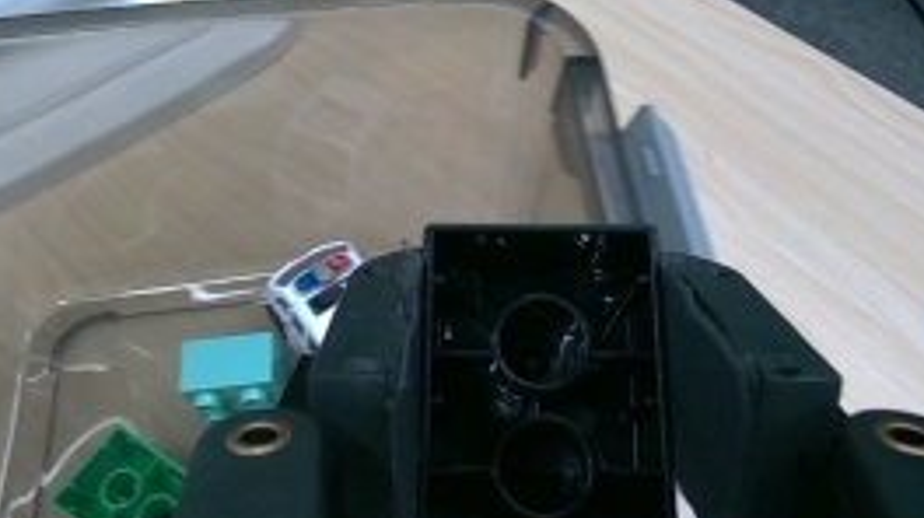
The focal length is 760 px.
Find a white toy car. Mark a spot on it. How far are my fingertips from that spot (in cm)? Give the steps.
Where the fingertips would meet: pixel (534, 320), depth ≈ 11.2 cm
White toy car: pixel (309, 285), depth ≈ 26.7 cm
Forward = object depth - fingertip depth = 26.7 - 11.2 = 15.5 cm
Right of the fingertips ≈ -6.6 cm
Down from the fingertips ≈ -0.1 cm
Distance = sqrt(forward^2 + right^2 + down^2) = sqrt(15.5^2 + (-6.6)^2 + (-0.1)^2) = 16.8 cm
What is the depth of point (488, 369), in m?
0.100
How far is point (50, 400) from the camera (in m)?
0.292
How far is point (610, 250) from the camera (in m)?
0.111
